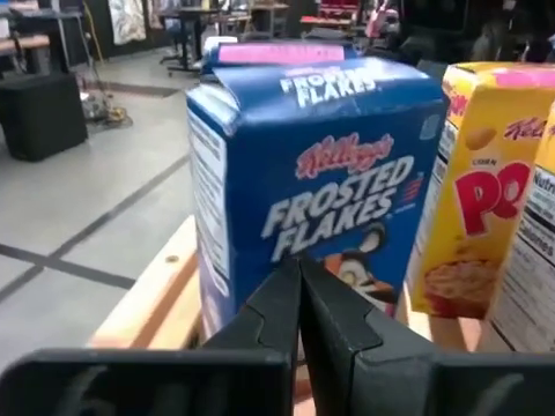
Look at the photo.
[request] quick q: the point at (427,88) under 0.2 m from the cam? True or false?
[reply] True
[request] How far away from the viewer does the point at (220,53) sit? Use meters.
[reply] Depth: 0.161 m.
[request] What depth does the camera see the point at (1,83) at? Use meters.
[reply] Its depth is about 2.652 m.
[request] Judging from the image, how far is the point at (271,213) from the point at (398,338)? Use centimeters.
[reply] Just about 4.8 cm.
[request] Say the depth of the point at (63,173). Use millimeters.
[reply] The camera is 2670 mm from the point at (63,173).
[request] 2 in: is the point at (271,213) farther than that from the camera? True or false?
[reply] True
